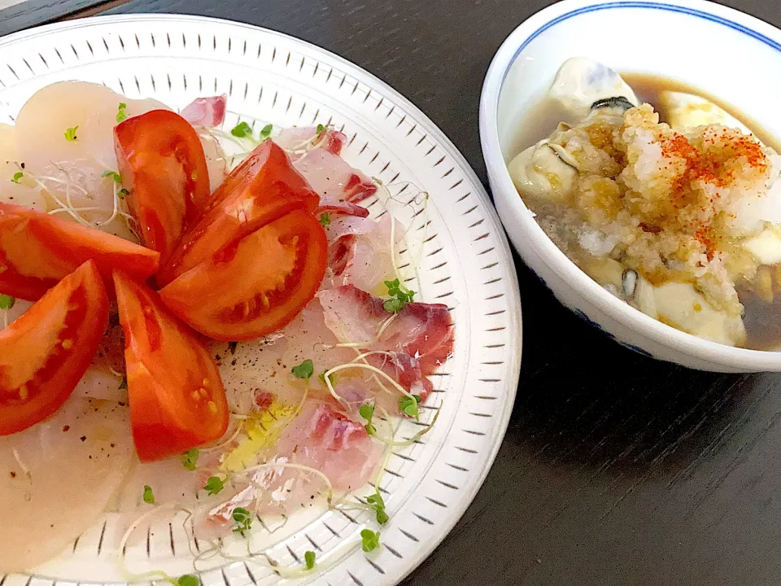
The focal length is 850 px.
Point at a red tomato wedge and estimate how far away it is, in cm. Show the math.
Position in the image: (167, 378)
Edges: (125, 275), (190, 448)
Span in pixels = √((190 − 125)² + (448 − 275)²) = 185 px
Real span ≈ 5.4 cm
Depth = focal length × real span / span in pixels = 850 × 5.4 / 185 = 24.8 cm
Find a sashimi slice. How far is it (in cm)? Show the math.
Position in the image: (397, 334)
Edges: (320, 303), (452, 345)
Span in pixels = √((452 − 320)² + (345 − 303)²) = 139 px
Real span ≈ 4.6 cm
Depth = focal length × real span / span in pixels = 850 × 4.6 / 139 = 28.1 cm
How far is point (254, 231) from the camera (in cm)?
26.6
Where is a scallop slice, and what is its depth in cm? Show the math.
Position in the image: (76, 153)
Edges: (63, 81), (90, 221)
Span in pixels = √((90 − 63)² + (221 − 81)²) = 143 px
Real span ≈ 4.9 cm
Depth = focal length × real span / span in pixels = 850 × 4.9 / 143 = 29.1 cm
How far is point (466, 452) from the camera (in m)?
0.256
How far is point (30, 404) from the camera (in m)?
0.243
